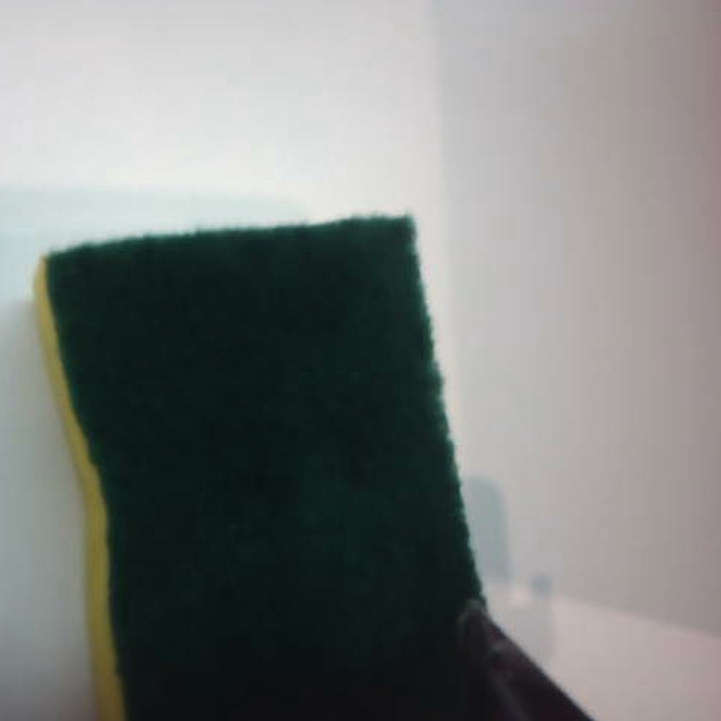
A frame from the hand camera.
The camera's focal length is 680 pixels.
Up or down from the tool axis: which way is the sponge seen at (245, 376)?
up
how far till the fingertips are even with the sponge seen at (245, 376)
35 millimetres
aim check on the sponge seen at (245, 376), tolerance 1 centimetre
no
